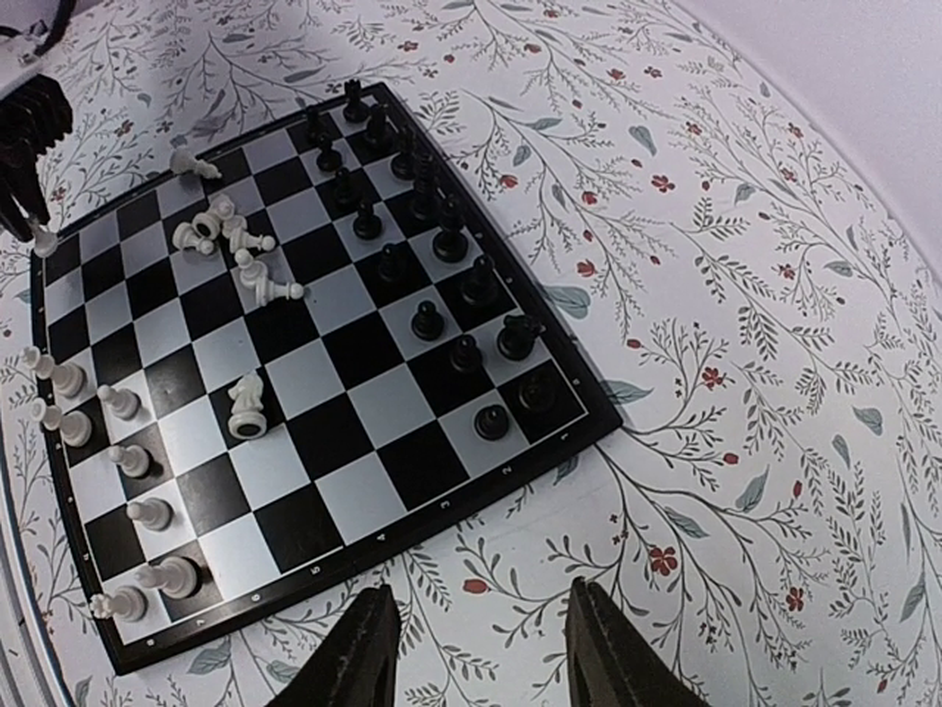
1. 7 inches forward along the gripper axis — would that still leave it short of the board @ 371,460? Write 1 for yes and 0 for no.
0
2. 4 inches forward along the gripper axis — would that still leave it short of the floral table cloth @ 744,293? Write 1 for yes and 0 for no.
1
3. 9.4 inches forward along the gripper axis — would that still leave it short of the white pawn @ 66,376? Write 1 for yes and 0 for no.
0
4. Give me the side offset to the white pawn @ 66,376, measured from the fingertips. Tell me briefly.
8.6 inches left to line up with the white pawn @ 66,376.
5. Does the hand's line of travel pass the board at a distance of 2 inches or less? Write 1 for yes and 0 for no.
0
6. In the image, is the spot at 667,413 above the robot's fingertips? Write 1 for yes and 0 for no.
1.
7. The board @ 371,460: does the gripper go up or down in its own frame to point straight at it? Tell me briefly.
Move the gripper down.
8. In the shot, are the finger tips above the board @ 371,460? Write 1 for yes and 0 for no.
0.
